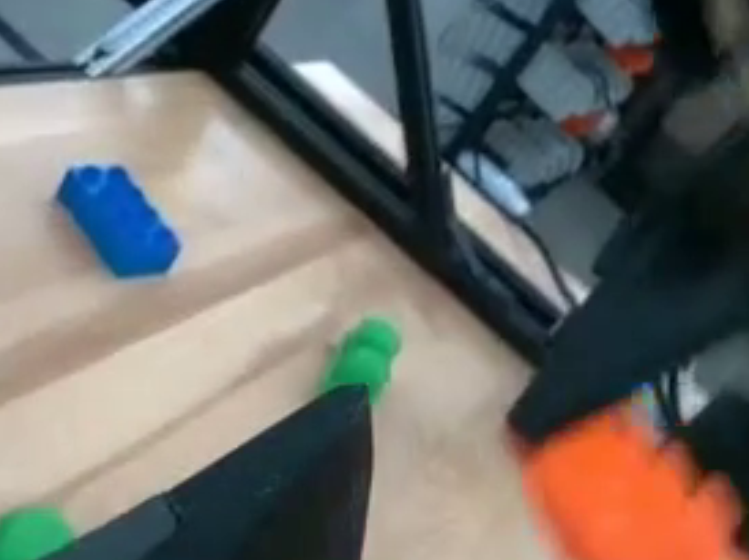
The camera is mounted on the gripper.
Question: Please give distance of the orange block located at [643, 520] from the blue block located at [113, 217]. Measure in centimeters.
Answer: Somewhere around 37.1 centimeters.

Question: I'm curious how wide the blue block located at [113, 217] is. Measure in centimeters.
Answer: Somewhere near 3.4 centimeters.

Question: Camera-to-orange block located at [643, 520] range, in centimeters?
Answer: That's 15.7 centimeters.

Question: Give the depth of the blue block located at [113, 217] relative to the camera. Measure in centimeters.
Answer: The depth is 44.5 centimeters.

